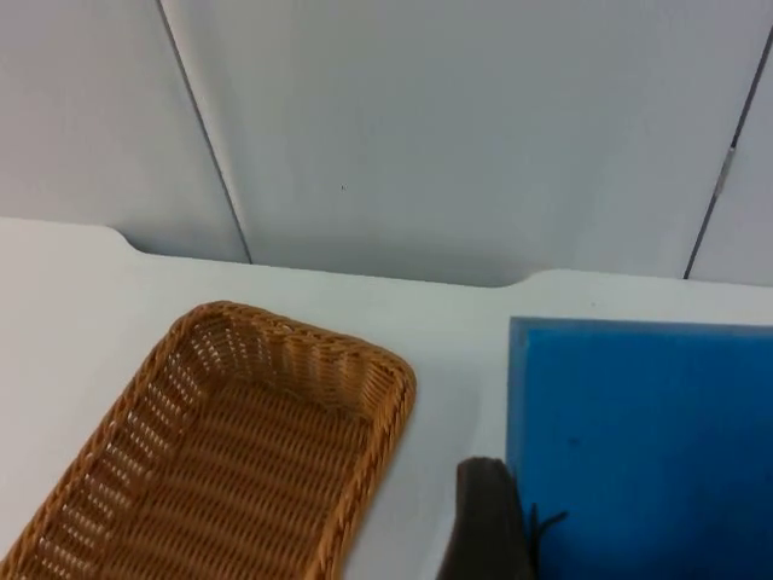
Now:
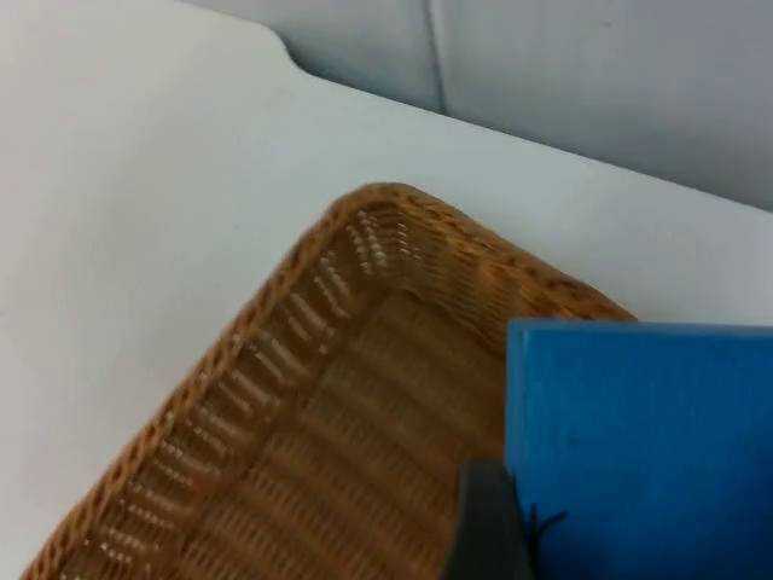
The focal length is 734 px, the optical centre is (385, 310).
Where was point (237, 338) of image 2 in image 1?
[113, 423]
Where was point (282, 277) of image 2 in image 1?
[142, 376]
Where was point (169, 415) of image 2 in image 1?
[67, 485]
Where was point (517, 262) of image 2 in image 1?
[308, 332]
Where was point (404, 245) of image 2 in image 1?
[231, 344]
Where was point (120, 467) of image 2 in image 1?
[32, 527]
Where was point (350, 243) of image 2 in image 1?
[192, 348]
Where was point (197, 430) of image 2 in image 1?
[89, 496]
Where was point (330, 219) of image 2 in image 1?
[174, 331]
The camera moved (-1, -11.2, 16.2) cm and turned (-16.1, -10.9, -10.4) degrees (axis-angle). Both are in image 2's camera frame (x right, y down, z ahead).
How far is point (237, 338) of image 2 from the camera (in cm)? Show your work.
In image 1: (113, 423)
Lens distortion: small
Without the rotation = (113, 423) rotated by (16.1, 10.9, 10.4) degrees = (266, 179)
Disparity in y = 179 - 338 = -159 px
Pixels from centre = 179 - 310 = -131 px
Depth = (focal length × move down - pixels from centre × move ahead) / disparity = (734 × (-11.2) - (-131) × 16.2) / (-159) = (-8220.8 - (-2122.2)) / (-159) = -6098.6 / (-159) = 38.4 cm
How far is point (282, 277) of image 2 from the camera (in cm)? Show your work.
In image 1: (142, 376)
Lens distortion: small
Without the rotation = (142, 376) rotated by (16.1, 10.9, 10.4) degrees = (297, 138)
Disparity in y = 138 - 277 = -139 px
Pixels from centre = 138 - 310 = -172 px
Depth = (focal length × move down - pixels from centre × move ahead) / disparity = (734 × (-11.2) - (-172) × 16.2) / (-139) = (-8220.8 - (-2786.4)) / (-139) = -5434.4 / (-139) = 39.1 cm
